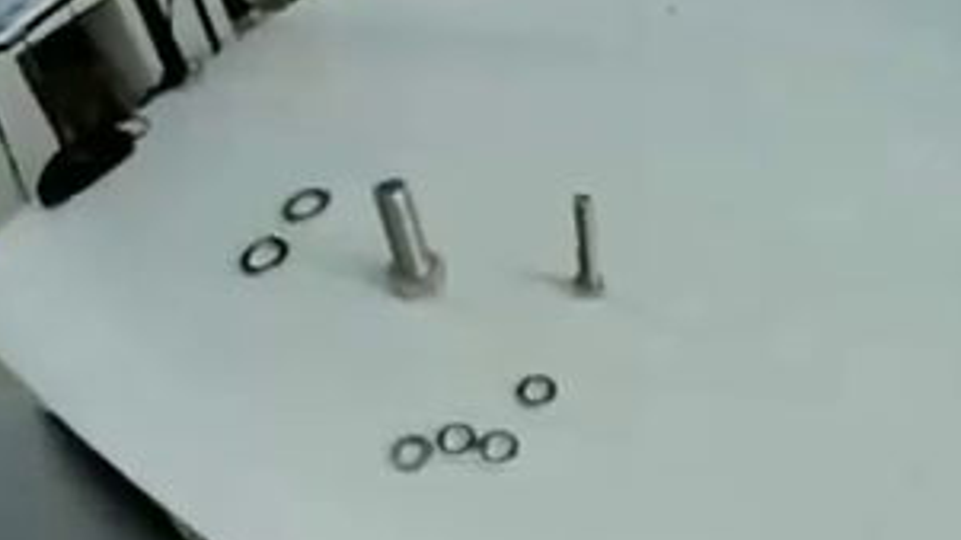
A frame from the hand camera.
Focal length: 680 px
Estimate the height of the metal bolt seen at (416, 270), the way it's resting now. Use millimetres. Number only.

64

